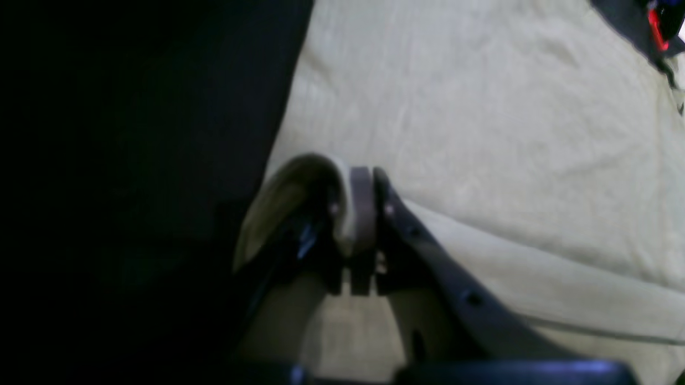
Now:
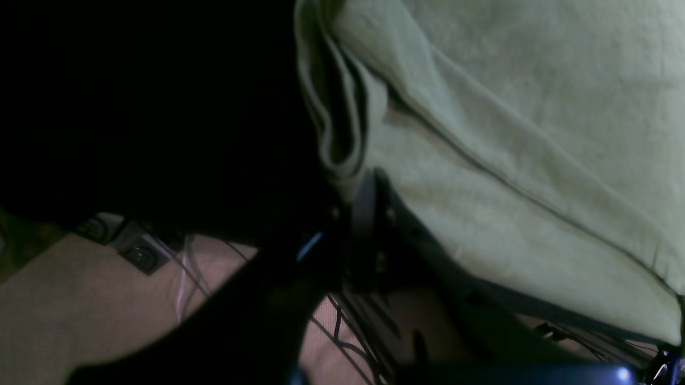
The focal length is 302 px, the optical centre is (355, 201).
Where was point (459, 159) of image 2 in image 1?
out of view
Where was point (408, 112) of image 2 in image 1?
out of view
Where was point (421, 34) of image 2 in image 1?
out of view
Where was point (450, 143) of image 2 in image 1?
out of view
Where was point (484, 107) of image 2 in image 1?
out of view
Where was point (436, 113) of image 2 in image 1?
out of view
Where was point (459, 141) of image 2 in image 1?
out of view
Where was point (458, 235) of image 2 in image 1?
out of view
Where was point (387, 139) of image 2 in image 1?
out of view
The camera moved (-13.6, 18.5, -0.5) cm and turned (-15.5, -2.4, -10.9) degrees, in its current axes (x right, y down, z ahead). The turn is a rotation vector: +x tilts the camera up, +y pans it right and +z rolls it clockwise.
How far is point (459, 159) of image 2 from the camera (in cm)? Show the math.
Match in image 1: out of view, so can't triangulate
Depth ≈ 15.2 cm
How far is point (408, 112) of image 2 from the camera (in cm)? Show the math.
Match in image 1: out of view, so can't triangulate
Depth ≈ 13.5 cm
